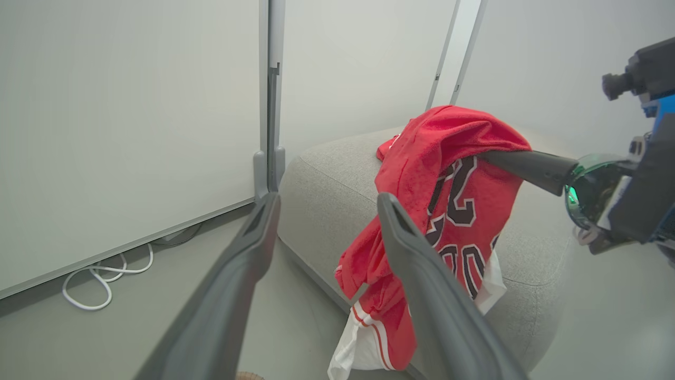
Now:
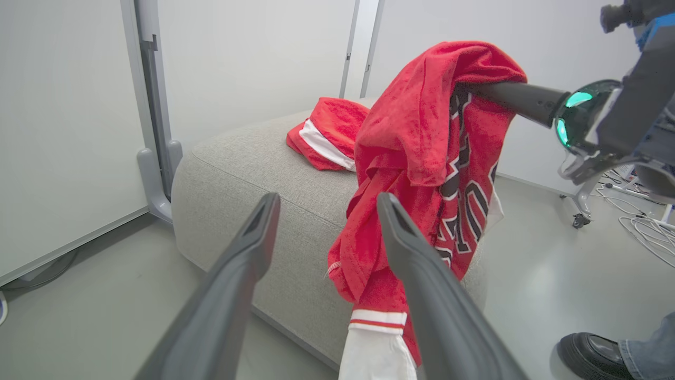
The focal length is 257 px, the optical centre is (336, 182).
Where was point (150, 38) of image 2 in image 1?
[275, 65]
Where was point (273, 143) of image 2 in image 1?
[365, 155]
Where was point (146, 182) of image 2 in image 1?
[256, 178]
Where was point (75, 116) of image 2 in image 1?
[219, 123]
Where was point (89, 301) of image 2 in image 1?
[207, 264]
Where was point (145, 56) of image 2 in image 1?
[270, 79]
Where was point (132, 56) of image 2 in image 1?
[261, 79]
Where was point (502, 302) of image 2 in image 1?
[588, 351]
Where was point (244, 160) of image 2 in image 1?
[341, 167]
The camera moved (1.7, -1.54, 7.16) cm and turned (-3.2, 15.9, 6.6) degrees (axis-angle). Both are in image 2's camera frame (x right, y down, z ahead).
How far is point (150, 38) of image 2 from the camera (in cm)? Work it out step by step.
Same point in image 1: (275, 65)
Lens distortion: too large to triangulate
Depth by eye ≈ 56.0 cm
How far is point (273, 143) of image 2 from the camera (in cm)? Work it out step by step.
Same point in image 1: (365, 155)
Lens distortion: small
Corrected for the turn = (365, 155) rotated by (3.2, -15.9, -6.6) degrees = (289, 141)
Disparity in x = 289 − 273 = 16 px
Pixels from centre = 289 − 336 = -47 px
Depth = (focal length × move right − pixels from centre × move ahead) ÷ disparity = (257 × 1.7 − (-47) × 7.16) ÷ 16 = (436.9 − (-336.52)) ÷ 16 = 773.42 ÷ 16 = 48.3 cm
